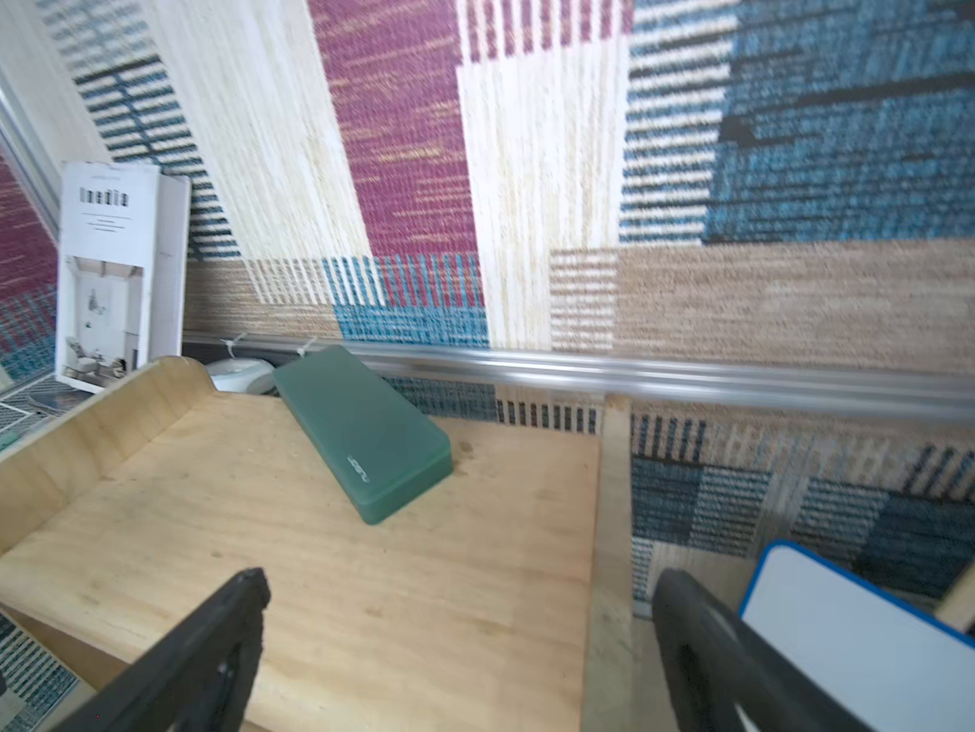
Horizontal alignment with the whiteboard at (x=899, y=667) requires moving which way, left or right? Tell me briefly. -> Aligning the TCP with the whiteboard at (x=899, y=667) requires a shift to the right.
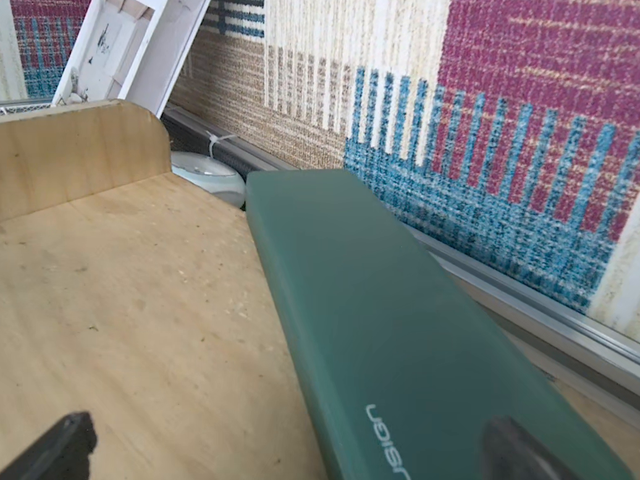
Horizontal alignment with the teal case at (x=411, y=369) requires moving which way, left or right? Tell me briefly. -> Aligning the TCP with the teal case at (x=411, y=369) requires a shift to the right.
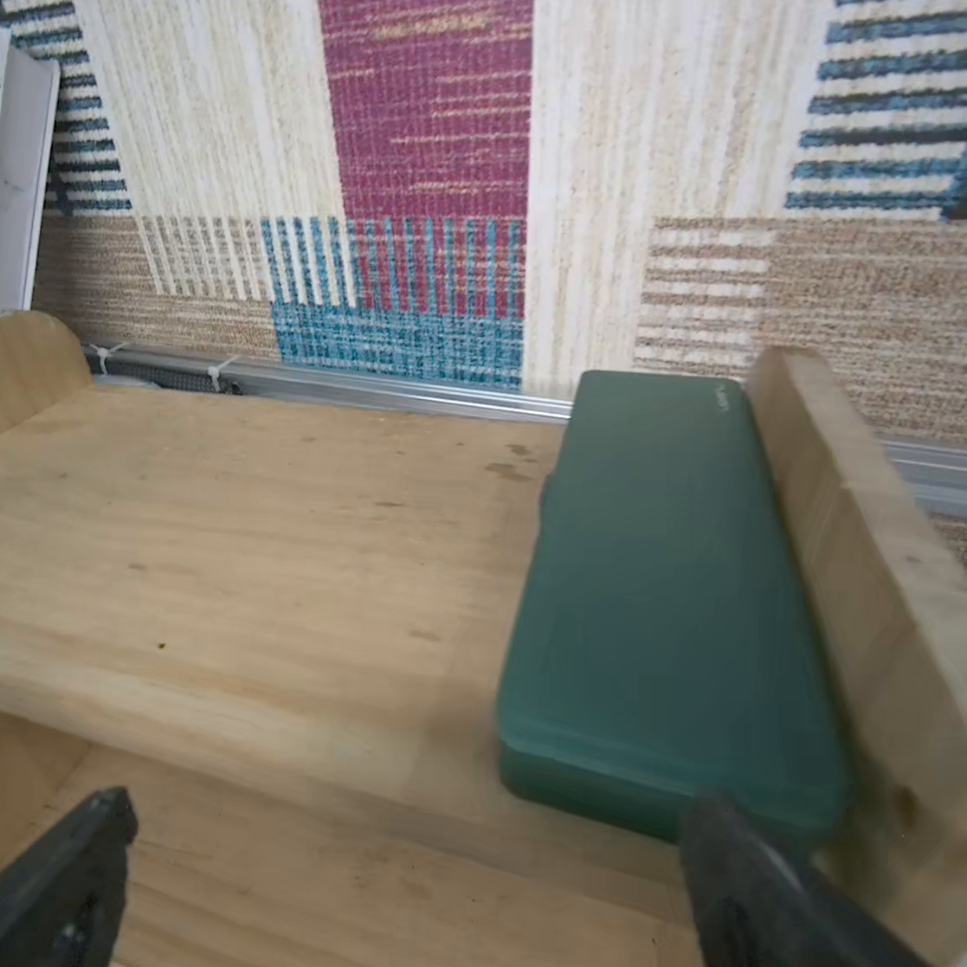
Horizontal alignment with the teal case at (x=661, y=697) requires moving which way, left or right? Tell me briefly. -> Aligning the TCP with the teal case at (x=661, y=697) requires a shift to the right.
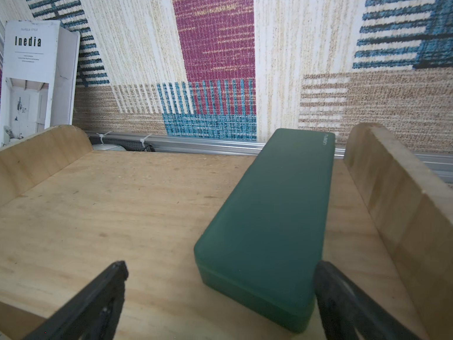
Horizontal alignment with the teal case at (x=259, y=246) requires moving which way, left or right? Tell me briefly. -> Aligning the TCP with the teal case at (x=259, y=246) requires a shift to the right.
